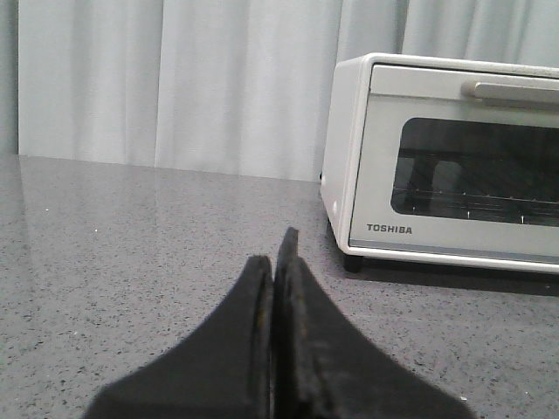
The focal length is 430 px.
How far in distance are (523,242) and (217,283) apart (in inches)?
10.91

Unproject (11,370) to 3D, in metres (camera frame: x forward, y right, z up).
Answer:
(0.250, -0.156, -0.105)

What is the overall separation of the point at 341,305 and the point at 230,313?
0.936 ft

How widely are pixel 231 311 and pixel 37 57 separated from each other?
81.3 centimetres

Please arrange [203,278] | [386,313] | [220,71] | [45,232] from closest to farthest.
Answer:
[386,313] → [203,278] → [45,232] → [220,71]

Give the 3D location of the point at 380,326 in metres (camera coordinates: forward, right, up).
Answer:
(0.328, 0.076, -0.104)

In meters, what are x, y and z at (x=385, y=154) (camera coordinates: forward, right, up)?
(0.372, 0.091, 0.031)

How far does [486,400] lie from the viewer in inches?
10.16

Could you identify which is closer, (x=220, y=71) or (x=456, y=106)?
(x=456, y=106)

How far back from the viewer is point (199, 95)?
754mm

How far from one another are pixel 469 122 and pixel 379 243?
12.8 cm

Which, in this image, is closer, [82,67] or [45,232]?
[45,232]

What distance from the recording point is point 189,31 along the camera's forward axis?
0.72 meters

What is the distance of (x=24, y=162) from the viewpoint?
29.64 inches

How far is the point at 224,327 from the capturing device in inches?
3.12

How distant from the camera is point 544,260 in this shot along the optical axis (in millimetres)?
387

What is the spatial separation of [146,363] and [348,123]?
0.25 meters

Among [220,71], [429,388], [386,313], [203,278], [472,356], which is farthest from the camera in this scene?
[220,71]

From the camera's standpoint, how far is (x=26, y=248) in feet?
1.35

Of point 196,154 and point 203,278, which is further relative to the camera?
point 196,154

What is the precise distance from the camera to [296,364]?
0.07 meters

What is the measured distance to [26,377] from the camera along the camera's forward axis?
0.24 metres

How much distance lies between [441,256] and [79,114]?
663mm
